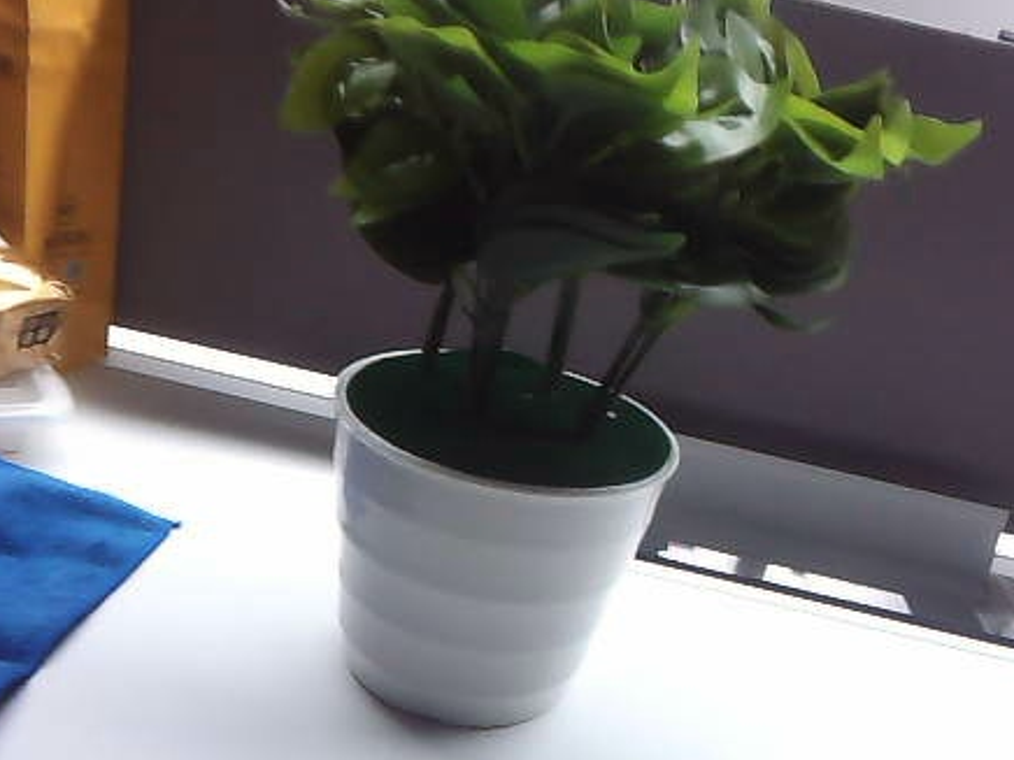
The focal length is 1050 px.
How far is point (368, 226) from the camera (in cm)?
39.2
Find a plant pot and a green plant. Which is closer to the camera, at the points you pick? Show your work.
Plant pot: at (475, 579), depth ≈ 42.2 cm
Green plant: at (543, 126), depth ≈ 35.4 cm
Comparison: 35.4 < 42.2
Closer to the camera: green plant
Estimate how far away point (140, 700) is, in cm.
44.4
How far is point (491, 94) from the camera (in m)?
0.35
